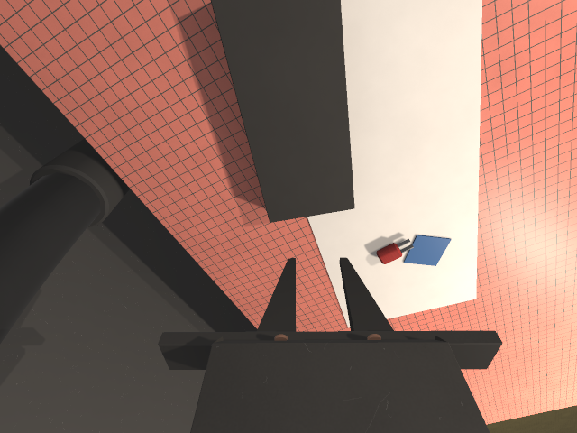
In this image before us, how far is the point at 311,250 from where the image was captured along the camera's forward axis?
45.9 centimetres

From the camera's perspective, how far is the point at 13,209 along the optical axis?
11.32 inches

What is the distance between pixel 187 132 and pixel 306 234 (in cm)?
20.9

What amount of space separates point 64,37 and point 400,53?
334mm

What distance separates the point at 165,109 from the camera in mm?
338

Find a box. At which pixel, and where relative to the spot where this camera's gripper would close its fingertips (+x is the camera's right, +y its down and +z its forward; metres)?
[291, 100], offset (-0.012, -0.141, 0.146)

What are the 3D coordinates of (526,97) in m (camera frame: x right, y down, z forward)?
(0.267, -0.133, 0.342)

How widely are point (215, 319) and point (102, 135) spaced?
638mm

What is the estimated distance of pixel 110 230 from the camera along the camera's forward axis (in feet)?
2.089

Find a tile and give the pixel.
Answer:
[426,250]

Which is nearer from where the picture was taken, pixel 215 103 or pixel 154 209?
pixel 215 103

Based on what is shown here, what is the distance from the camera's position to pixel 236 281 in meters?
0.492

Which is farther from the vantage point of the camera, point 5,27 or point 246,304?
point 246,304

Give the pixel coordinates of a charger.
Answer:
(392, 252)

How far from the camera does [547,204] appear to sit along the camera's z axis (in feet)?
1.390

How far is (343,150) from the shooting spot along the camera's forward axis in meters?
0.340

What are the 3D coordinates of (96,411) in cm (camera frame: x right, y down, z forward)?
(-29.9, 30.3, 47.3)

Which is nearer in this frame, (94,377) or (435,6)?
(435,6)

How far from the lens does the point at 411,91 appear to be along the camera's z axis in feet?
1.092

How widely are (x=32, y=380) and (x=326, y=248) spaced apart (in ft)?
1.453
